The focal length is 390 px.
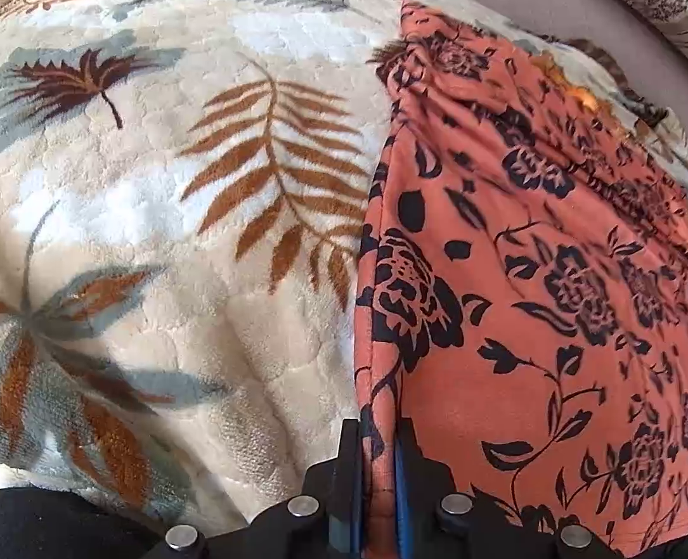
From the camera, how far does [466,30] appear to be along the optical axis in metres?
0.35

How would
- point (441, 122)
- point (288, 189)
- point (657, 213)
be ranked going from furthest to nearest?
point (657, 213), point (441, 122), point (288, 189)

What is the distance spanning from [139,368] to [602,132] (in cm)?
49.5

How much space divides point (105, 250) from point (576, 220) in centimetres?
30.7

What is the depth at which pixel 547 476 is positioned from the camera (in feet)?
0.50

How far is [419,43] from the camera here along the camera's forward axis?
286 mm

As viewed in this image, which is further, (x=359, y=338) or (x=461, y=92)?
(x=461, y=92)

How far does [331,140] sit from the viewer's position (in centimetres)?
21.3

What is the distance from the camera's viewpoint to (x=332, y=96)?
0.779 ft

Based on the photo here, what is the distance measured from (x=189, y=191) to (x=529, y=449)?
0.648ft

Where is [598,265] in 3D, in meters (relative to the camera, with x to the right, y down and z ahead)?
(0.184, -0.015, 0.240)

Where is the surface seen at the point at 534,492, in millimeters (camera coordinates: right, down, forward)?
(90, 99, 148)

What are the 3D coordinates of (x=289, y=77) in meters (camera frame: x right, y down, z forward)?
(-0.037, -0.134, 0.231)

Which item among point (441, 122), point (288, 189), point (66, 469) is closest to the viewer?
point (66, 469)

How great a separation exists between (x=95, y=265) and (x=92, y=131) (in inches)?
3.35

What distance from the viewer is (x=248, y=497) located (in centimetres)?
12.2

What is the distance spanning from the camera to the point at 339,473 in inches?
3.26

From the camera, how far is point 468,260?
0.650 feet

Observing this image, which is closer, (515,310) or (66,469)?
(66,469)

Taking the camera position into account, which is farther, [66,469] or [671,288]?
[671,288]

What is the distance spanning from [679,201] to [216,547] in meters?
0.61

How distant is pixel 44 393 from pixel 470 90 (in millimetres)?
323

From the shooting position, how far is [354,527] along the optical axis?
0.07 meters
